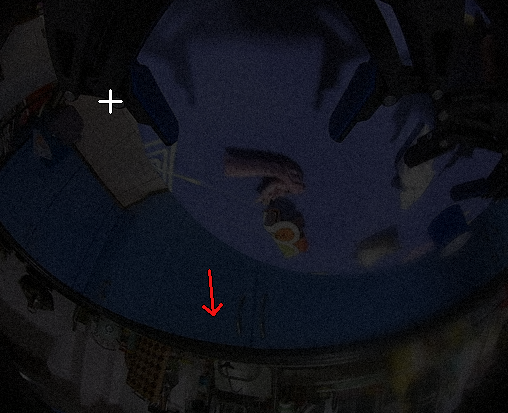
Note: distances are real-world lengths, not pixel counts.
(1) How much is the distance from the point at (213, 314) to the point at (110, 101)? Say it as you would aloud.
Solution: fifty-four centimetres
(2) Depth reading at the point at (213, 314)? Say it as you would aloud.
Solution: forty-five centimetres
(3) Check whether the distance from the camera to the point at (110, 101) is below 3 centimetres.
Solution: no
